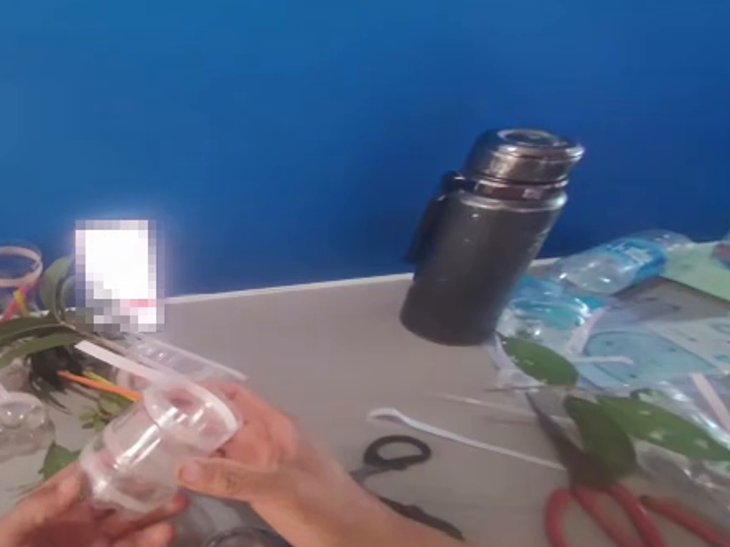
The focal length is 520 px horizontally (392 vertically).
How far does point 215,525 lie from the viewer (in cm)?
36.9

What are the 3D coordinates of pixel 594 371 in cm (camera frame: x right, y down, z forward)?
(19.0, 11.9, 62.6)

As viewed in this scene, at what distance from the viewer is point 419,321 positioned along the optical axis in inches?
24.83

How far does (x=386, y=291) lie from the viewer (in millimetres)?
657

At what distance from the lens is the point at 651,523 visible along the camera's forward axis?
47.3cm

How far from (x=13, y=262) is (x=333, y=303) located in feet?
1.177

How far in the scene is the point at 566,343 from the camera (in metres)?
0.579

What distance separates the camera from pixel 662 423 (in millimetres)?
496

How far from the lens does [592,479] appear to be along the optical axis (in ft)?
1.637

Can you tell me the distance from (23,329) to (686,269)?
764 mm

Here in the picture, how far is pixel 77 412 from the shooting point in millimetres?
416

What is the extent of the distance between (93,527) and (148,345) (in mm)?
192

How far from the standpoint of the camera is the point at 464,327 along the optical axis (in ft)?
2.011

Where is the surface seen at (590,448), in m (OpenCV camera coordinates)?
(0.151, 0.174, 0.513)

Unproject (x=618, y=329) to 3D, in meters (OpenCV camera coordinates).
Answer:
(0.233, 0.074, 0.703)
